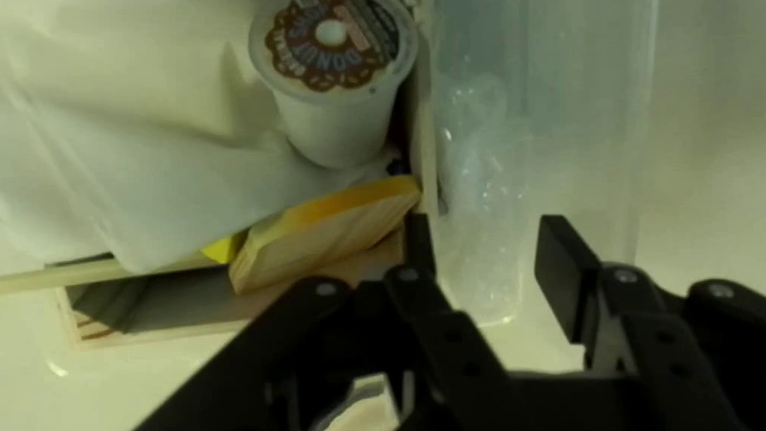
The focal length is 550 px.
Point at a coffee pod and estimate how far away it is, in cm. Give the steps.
Position in the image: (335, 68)
Edges: (249, 41), (395, 96)
Size in the image = √((395 − 249)² + (96 − 41)²) = 156 px
Actual size ≈ 4.5 cm
Depth = focal length × actual size / size in the image = 550 × 4.5 / 156 = 15.9 cm
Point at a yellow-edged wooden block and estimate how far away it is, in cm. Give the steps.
Position in the image: (320, 226)
Edges: (229, 272), (419, 189)
Size in the image = √((419 − 229)² + (272 − 189)²) = 207 px
Actual size ≈ 6.9 cm
Depth = focal length × actual size / size in the image = 550 × 6.9 / 207 = 18.3 cm
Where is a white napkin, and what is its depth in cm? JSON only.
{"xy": [102, 91], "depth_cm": 15.4}
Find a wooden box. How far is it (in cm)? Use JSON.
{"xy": [199, 305], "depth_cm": 20.0}
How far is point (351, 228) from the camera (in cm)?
18.2
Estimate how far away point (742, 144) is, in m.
0.261
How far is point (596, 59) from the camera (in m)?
0.241
